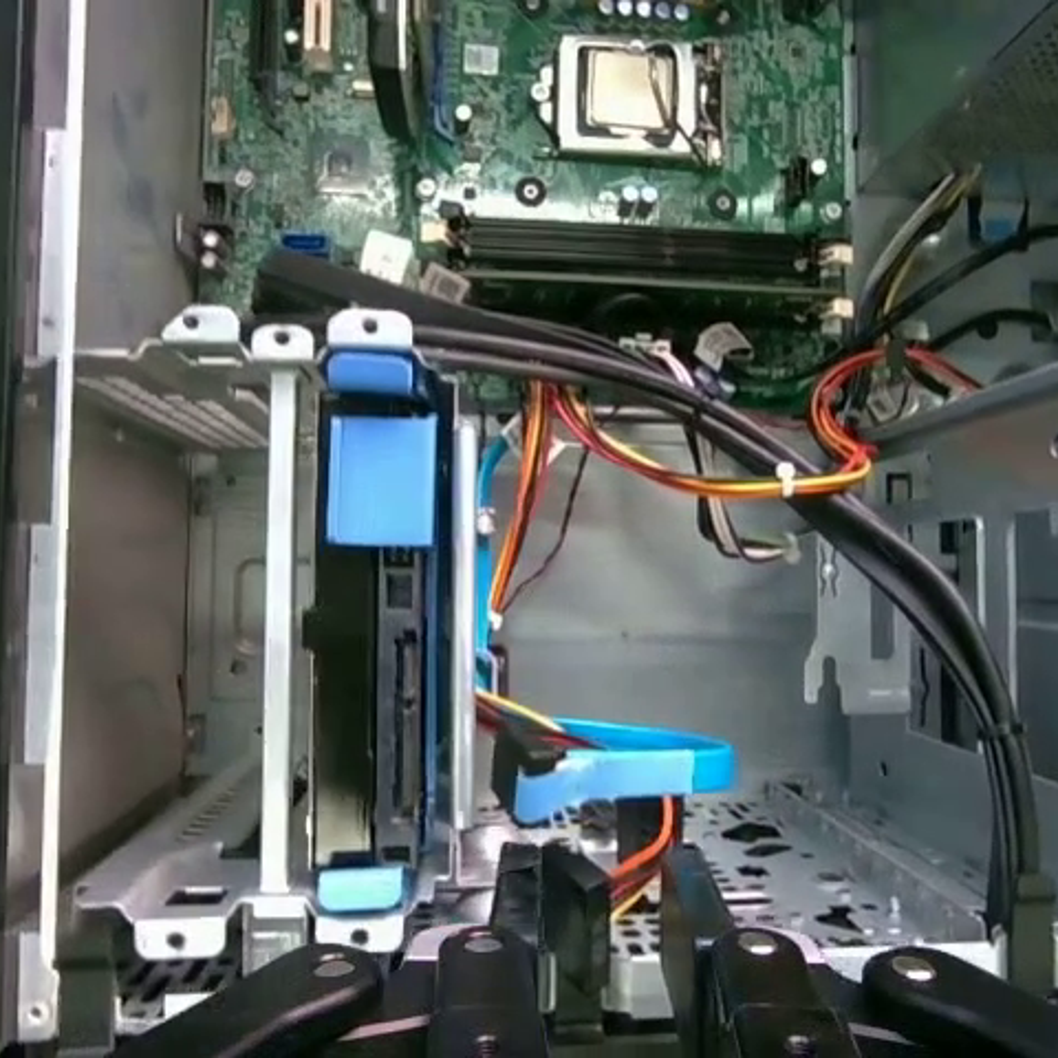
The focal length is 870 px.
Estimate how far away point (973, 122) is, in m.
0.297
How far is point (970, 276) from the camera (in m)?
0.353
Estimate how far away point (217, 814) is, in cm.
23.8
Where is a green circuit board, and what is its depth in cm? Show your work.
Location: (300, 153)
Opposite edges: (203, 154), (845, 154)
Apparent span = 845 - 203 = 642 px
Actual span ≈ 24.4 cm
Distance from the camera = focal length · actual span / apparent span = 870 · 24.4 / 642 = 33.1 cm
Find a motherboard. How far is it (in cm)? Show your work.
Location: (613, 166)
Opposite edges: (208, 203), (847, 203)
Apparent span = 847 - 208 = 639 px
Actual span ≈ 24.1 cm
Distance from the camera = focal length · actual span / apparent span = 870 · 24.1 / 639 = 32.8 cm
